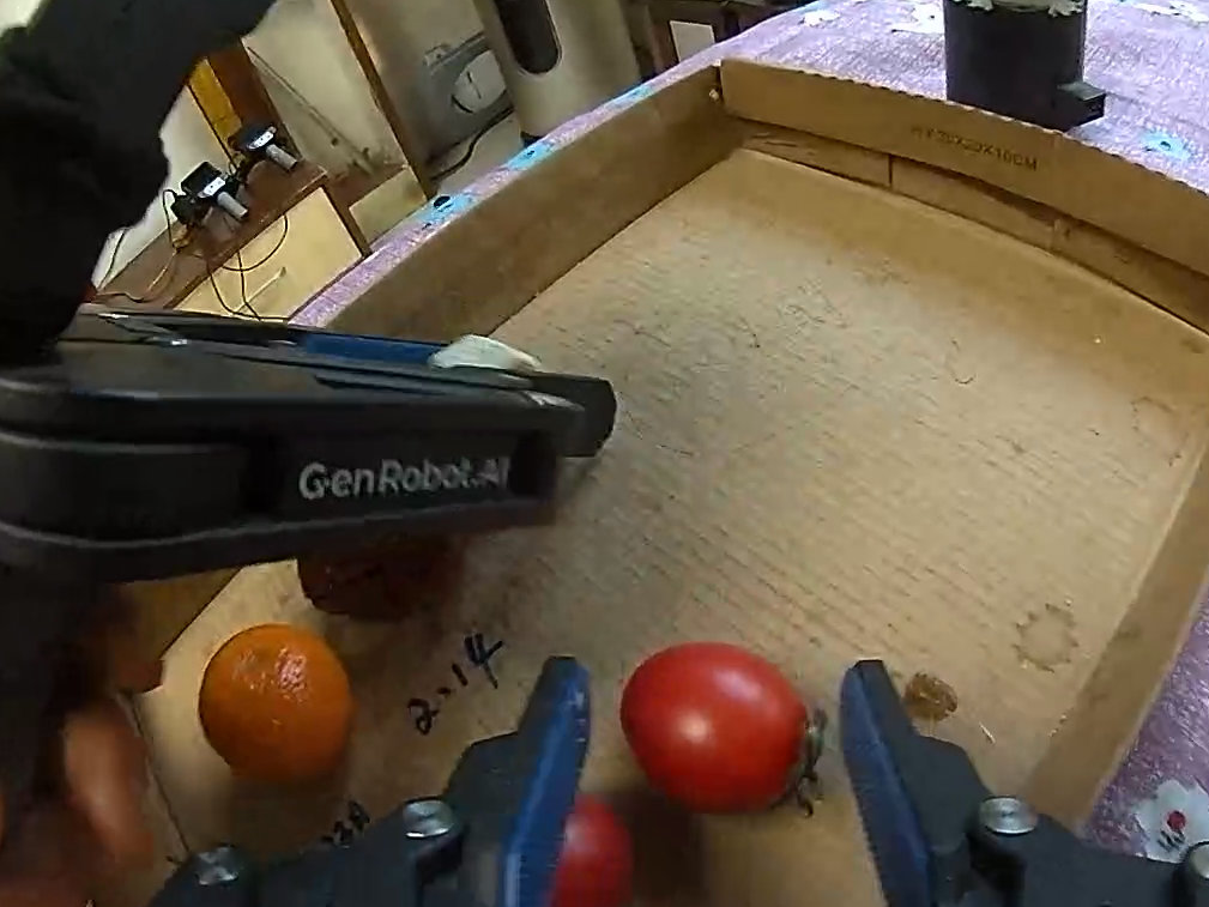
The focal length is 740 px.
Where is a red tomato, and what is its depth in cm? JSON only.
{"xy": [720, 731], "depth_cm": 11.2}
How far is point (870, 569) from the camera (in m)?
0.15
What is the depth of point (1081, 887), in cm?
6.2
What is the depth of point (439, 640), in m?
0.16
